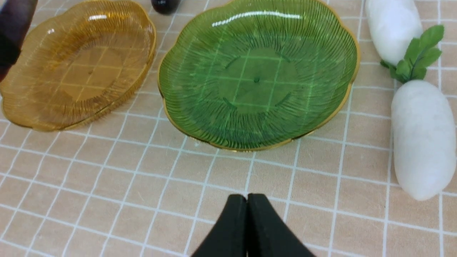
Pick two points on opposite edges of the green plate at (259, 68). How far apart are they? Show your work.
True size ~ 24.1 cm
Edges: (158, 75), (355, 75)
Apparent size = 355 - 158 = 197 px
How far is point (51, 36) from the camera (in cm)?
52.9
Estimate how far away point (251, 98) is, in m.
0.417
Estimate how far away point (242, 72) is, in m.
0.439
